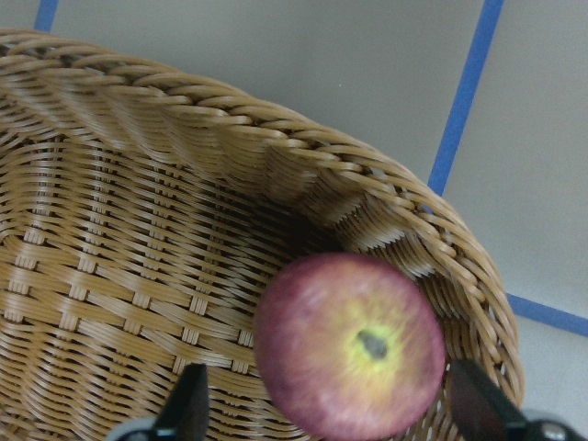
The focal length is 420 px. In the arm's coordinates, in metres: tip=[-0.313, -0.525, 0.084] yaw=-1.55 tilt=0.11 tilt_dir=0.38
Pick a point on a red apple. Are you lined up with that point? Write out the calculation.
Red apple: at (350, 344)
Spot straight below the gripper: (327, 372)
Offset right in the image ~ 0.009 m
Offset up in the image ~ 0.010 m
Image right, in the arm's axes = (cos(yaw), sin(yaw)) = (cos(-1.55), sin(-1.55)) = (0.021, -1.000)
Image up, in the arm's axes = (-sin(yaw), cos(yaw)) = (1.000, 0.021)
Move = offset right * image right + offset up * image up = 0.009 * (0.021, -1.000) + 0.010 * (1.000, 0.021) = (0.010, -0.009) m
Target = tip + move = (-0.313, -0.525) + (0.010, -0.009) = (-0.303, -0.534) m
Length of the move = sqrt(0.010**2 + (-0.009)**2) = 0.013 m
Lined up (within 0.02 m)? 0.013 < 0.02, so yes
